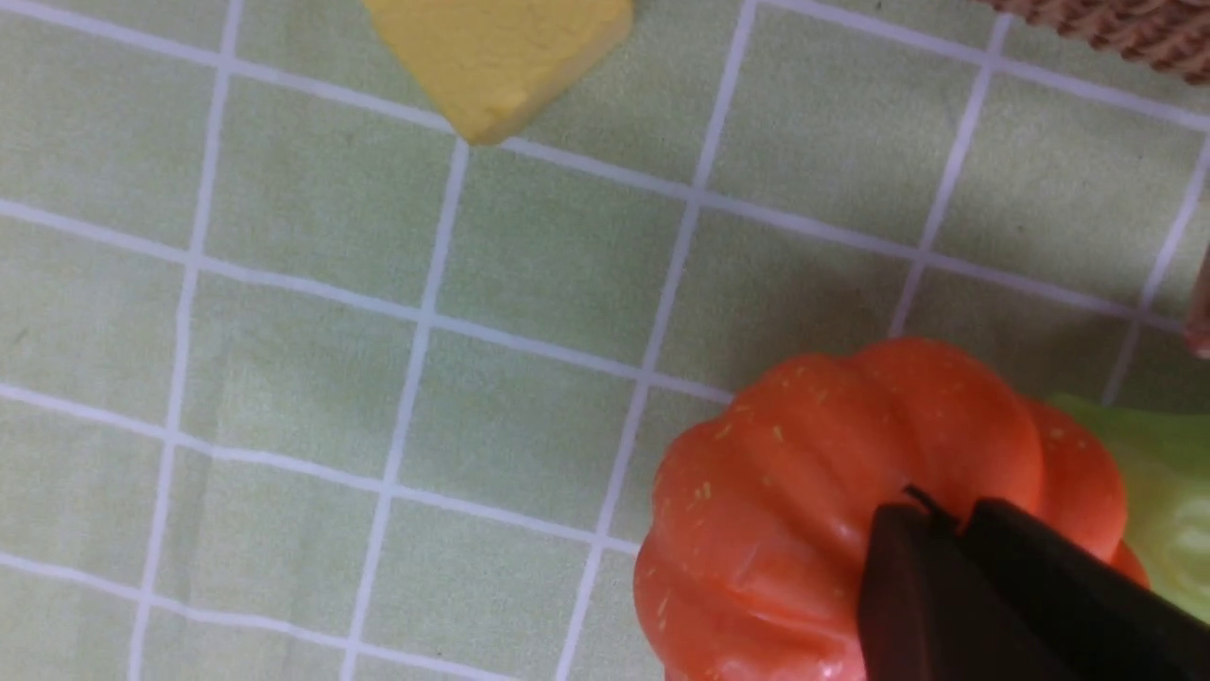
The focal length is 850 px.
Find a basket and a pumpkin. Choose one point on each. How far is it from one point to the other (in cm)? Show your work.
Basket: pixel (1153, 29), depth ~ 14.5 cm
Pumpkin: pixel (884, 419), depth ~ 11.9 cm
Offset in the image plane ~ 8.4 cm
Depth offset = 14.5 - 11.9 = 2.6 cm
Straight-line distance = sqrt(offset in the image plane**2 + depth offset**2) = sqrt(8.4**2 + 2.6**2) = 8.8 cm
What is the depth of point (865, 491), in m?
0.115
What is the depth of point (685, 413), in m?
0.181
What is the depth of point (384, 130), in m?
0.169
